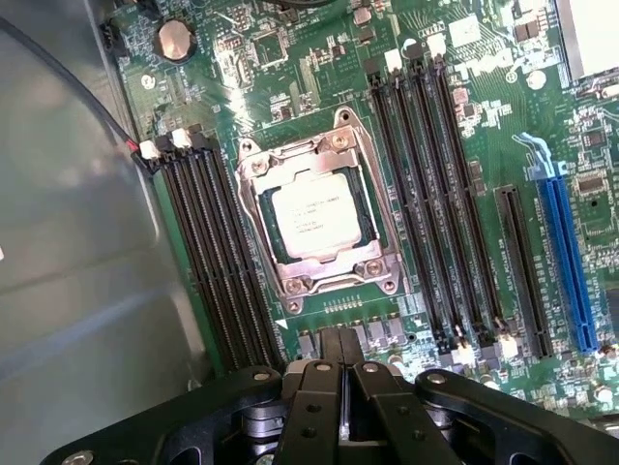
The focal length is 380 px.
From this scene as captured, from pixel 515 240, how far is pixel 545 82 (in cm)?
7.7

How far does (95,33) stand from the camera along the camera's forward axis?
212 millimetres

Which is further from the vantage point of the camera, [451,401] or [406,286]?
[406,286]

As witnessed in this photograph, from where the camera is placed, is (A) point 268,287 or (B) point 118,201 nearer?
(B) point 118,201

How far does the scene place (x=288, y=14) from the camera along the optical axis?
198 mm

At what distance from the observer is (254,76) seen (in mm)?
207

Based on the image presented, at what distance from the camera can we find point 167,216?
228 mm

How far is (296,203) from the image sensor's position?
20.5 centimetres

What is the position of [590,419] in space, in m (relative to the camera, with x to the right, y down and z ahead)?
(0.151, 0.098, 0.202)

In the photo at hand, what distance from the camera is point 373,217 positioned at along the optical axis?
7.98 inches

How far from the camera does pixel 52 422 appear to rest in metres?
0.138

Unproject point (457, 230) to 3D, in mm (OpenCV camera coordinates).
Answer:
(77, -4, 196)

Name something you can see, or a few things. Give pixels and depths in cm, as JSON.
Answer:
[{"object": "green motherboard", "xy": [484, 58], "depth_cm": 18.5}, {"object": "cpu", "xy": [314, 216], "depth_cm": 20.4}]

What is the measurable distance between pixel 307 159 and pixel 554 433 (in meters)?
0.157

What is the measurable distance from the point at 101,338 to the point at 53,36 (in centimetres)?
14.6

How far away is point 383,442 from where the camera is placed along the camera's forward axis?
7.9cm

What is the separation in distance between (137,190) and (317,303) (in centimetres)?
12.2

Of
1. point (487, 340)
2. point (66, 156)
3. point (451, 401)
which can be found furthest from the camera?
point (487, 340)
